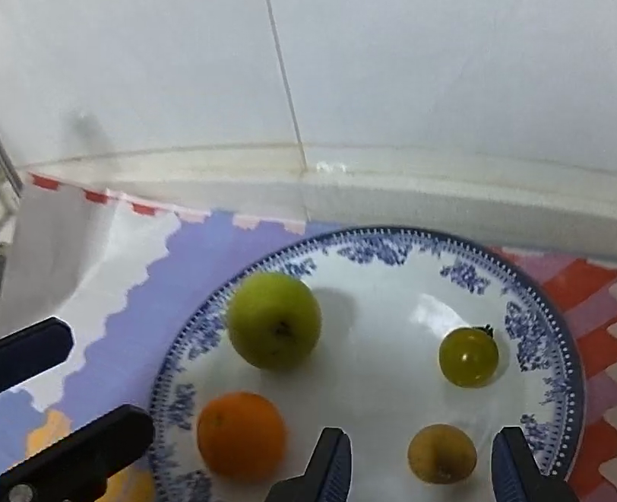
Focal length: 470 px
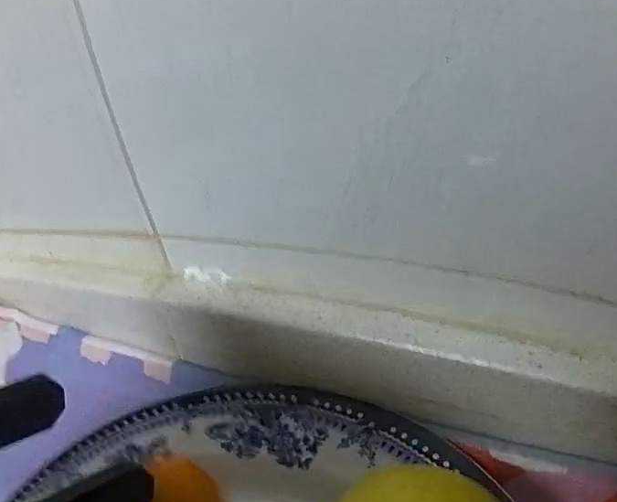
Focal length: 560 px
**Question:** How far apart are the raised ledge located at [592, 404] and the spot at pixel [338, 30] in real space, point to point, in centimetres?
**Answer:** about 12.1 cm

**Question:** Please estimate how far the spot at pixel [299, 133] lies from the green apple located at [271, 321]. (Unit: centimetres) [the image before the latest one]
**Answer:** about 13.7 cm

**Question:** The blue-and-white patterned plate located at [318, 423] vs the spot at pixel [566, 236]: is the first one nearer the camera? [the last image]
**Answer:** no

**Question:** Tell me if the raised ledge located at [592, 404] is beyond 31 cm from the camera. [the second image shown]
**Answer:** no

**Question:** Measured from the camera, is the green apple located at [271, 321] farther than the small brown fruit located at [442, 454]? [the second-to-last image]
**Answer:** yes

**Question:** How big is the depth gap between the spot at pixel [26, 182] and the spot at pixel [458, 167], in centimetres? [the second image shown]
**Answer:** about 10.5 cm

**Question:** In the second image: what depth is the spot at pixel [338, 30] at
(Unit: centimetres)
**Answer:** about 13.3 cm

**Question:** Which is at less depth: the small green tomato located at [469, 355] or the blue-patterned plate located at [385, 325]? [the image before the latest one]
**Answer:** the small green tomato

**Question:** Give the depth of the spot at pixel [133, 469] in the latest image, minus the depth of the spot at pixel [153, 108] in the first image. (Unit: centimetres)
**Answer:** -22.0 cm

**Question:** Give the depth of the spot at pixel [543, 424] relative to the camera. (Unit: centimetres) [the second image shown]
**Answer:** about 15.1 cm

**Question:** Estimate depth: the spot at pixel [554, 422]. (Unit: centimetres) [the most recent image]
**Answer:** about 14.8 cm

